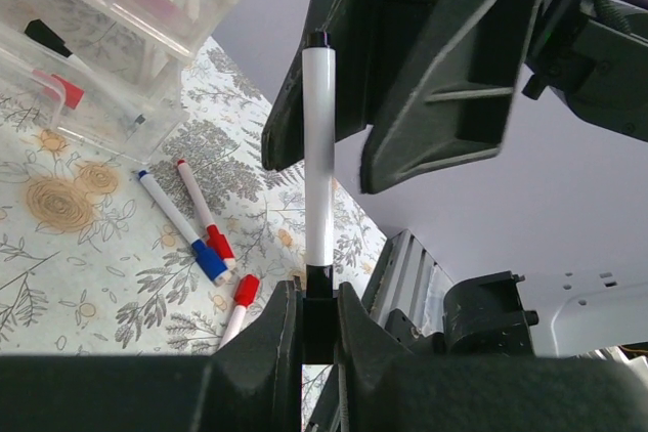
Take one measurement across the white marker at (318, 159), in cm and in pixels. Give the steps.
True size ≈ 8.2 cm
Endpoints: (318, 32), (318, 297)
Apparent size = 297 - 32 = 265 px
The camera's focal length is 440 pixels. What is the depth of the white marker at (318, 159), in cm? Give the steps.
Depth = focal length * true size / apparent size = 440 * 8.2 / 265 = 13.6 cm
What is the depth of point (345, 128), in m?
0.168
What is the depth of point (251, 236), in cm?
41.5
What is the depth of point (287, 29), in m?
0.632
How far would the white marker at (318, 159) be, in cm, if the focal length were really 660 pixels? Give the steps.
Depth = focal length * true size / apparent size = 660 * 8.2 / 265 = 20.4 cm
